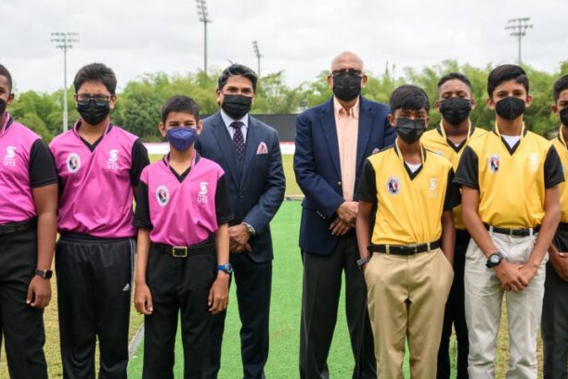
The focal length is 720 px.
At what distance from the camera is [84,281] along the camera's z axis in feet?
13.4

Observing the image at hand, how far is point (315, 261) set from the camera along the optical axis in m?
4.78

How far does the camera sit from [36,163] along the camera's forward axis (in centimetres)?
384

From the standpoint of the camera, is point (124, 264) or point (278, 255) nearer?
point (124, 264)

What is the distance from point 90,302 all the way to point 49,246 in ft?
1.57

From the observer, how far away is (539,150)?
4.11m

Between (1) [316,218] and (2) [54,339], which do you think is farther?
(2) [54,339]

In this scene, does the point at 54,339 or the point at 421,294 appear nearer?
the point at 421,294

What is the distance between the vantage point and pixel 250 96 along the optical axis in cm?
472

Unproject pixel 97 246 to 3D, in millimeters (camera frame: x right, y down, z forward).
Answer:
(-1063, 329, 4048)

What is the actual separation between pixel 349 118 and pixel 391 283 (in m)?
1.24

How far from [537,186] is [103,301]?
254 cm

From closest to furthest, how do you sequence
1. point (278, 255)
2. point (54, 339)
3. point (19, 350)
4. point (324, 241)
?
point (19, 350) < point (324, 241) < point (54, 339) < point (278, 255)

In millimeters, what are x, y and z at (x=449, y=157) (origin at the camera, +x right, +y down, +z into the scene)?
(1022, -196, 4536)

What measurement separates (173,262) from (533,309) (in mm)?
2041

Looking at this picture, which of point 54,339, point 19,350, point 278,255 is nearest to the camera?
point 19,350

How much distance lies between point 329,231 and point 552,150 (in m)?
1.43

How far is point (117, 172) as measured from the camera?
4104mm

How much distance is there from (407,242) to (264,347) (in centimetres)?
125

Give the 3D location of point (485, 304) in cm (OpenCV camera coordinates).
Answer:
(114, 65, 416)

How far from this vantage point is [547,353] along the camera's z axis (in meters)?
4.42

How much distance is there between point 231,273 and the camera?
441 centimetres

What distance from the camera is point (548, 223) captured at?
13.4 feet
